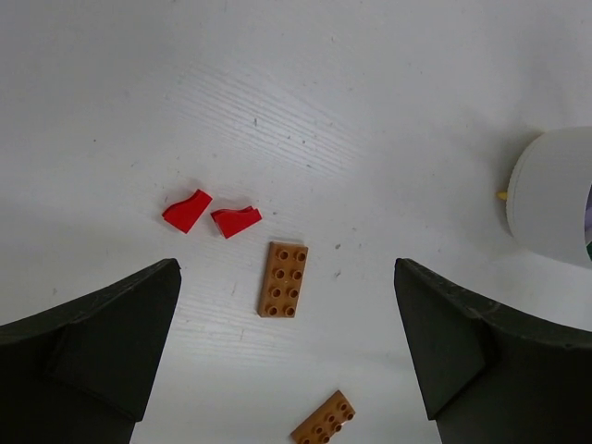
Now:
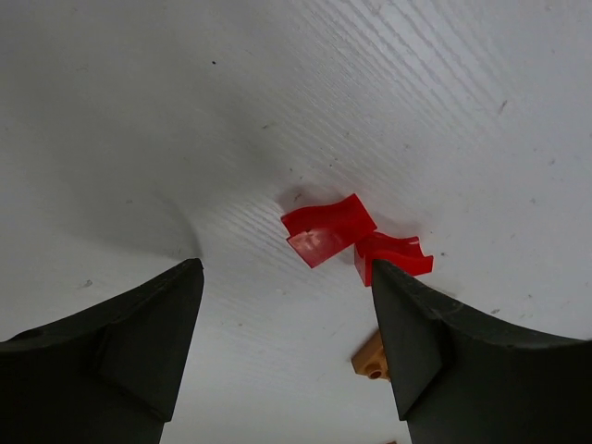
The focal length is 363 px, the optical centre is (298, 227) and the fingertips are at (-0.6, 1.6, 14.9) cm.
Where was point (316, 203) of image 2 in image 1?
[178, 200]
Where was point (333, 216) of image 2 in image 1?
[189, 202]
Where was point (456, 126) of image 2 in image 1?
[235, 137]
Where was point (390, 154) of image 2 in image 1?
[208, 161]
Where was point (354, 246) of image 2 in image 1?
[211, 218]
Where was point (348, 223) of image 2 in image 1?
[201, 206]
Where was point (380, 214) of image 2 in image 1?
[220, 197]
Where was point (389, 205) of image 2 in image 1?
[223, 190]
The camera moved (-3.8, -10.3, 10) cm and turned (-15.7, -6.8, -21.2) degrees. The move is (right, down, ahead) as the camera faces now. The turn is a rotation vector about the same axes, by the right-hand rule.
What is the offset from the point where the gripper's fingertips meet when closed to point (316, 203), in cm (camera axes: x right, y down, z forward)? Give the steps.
Match in image 1: (178, 200)
Lens distortion: small
With the camera's turn undone = (178, 200) rotated by (15.7, 6.8, 21.2) degrees = (254, 63)
Parallax in y = 63 - 203 = -140 px
Pixels from centre = 63 - 227 = -164 px
Depth = (focal length * move down - pixels from centre * move ahead) / parallax = (363 * (-10.3) - (-164) * 10) / (-140) = (-3738.9 - (-1640)) / (-140) = -2098.9 / (-140) = 15.0 cm
Right of the camera = (x - centre x) * depth / focal length = (316 - 298) * 15.0 / 363 = 0.7 cm
Down from the camera = (y - centre y) * depth / focal length = (203 - 227) * 15.0 / 363 = -1.0 cm
Offset = (right, down, depth) - fingertips = (0.7, -1.0, 15.0) - (-0.6, 1.6, 14.9) = (1.3, -2.6, 0.1) cm
Between the fingers? no
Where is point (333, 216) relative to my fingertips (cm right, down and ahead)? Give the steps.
Match in image 1: (189, 202)
Lens distortion: small
With the camera's turn undone = (189, 202) rotated by (15.7, 6.8, 21.2) degrees = (264, 69)
Parallax in y = 69 - 216 = -147 px
Pixels from centre = 69 - 227 = -158 px
Depth = (focal length * move down - pixels from centre * move ahead) / parallax = (363 * (-10.3) - (-158) * 10) / (-147) = (-3738.9 - (-1580)) / (-147) = -2158.9 / (-147) = 14.7 cm
Right of the camera = (x - centre x) * depth / focal length = (333 - 298) * 14.7 / 363 = 1.4 cm
Down from the camera = (y - centre y) * depth / focal length = (216 - 227) * 14.7 / 363 = -0.4 cm
Offset = (right, down, depth) - fingertips = (1.4, -0.4, 14.7) - (-0.6, 1.6, 14.9) = (2.0, -2.0, -0.2) cm
Between the fingers? maybe
